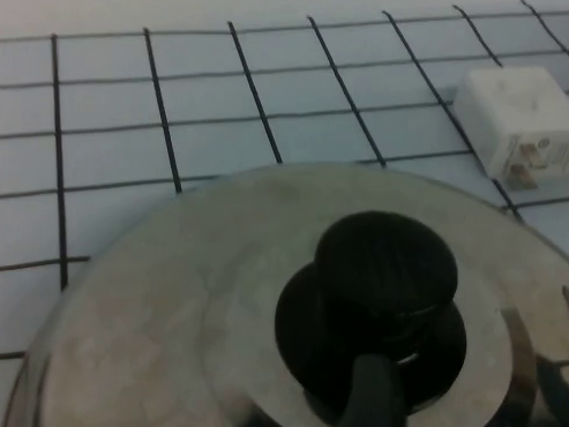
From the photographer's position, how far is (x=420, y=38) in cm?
40.7

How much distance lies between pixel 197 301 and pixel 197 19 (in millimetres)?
236

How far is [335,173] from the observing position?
0.835 ft

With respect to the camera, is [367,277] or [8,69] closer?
[367,277]

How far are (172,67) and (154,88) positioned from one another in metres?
0.02

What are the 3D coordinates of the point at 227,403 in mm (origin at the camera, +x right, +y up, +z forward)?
(-14, -47, 173)

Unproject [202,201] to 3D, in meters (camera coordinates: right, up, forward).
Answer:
(-0.028, 0.004, 0.240)

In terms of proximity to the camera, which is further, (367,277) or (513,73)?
(513,73)

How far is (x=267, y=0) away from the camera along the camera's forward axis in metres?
0.39

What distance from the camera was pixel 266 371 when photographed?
0.18 metres

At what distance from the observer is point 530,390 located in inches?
7.38

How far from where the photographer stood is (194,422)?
0.17 metres

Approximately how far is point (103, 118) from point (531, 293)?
8.18 inches

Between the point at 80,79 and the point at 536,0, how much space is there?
275 millimetres

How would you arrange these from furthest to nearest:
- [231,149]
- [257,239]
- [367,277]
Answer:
[231,149], [257,239], [367,277]

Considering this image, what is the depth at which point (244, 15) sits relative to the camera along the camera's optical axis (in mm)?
398

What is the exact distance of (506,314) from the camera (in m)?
0.21

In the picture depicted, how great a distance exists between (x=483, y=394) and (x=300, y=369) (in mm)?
49

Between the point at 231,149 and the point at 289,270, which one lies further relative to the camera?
the point at 231,149

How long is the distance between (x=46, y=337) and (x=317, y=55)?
23.8cm

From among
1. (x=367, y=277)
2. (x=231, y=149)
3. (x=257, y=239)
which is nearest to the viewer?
(x=367, y=277)

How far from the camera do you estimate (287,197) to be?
0.782 feet

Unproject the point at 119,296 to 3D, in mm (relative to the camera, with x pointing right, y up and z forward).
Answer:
(-48, -24, 204)
